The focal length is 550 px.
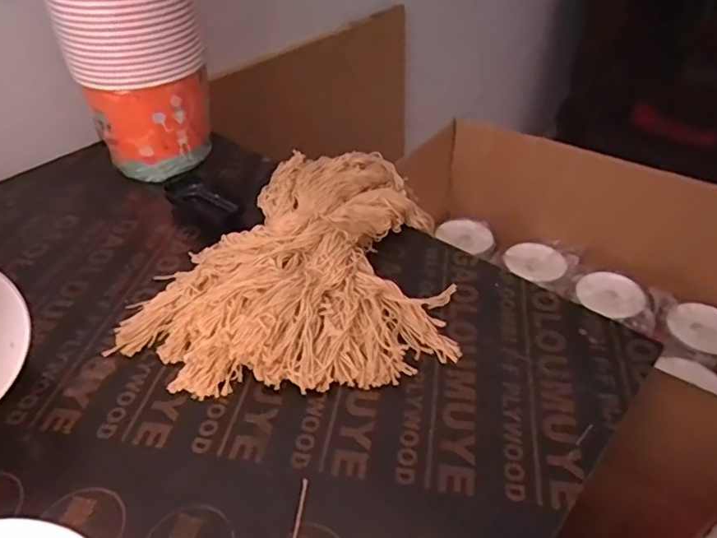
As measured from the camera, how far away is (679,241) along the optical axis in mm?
1063

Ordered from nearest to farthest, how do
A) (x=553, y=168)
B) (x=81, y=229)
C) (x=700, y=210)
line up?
(x=81, y=229)
(x=700, y=210)
(x=553, y=168)

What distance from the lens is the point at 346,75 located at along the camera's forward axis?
1.593m

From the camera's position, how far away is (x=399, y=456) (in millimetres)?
433

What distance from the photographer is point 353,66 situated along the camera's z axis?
155.6cm

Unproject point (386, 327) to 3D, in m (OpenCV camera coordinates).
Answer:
(0.026, 0.055, 0.517)

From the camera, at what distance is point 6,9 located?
711mm

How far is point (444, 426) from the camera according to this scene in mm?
451

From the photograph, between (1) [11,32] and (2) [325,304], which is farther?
(1) [11,32]

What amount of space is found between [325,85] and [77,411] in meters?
1.379

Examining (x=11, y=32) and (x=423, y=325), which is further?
(x=11, y=32)

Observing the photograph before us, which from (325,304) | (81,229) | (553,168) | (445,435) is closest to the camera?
(445,435)

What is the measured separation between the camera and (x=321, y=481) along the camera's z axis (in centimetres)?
41.9

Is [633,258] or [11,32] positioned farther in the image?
[633,258]

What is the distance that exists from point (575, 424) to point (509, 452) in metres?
0.063

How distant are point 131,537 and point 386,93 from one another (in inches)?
53.85

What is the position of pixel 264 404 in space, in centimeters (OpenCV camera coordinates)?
(-8.0, 11.6, 47.2)

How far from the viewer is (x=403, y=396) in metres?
0.477

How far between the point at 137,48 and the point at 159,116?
9.0 centimetres

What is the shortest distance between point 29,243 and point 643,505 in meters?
0.899

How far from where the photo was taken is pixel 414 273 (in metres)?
0.601

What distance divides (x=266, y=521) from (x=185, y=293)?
9.49 inches

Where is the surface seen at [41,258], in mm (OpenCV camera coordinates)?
(-361, -12, 632)
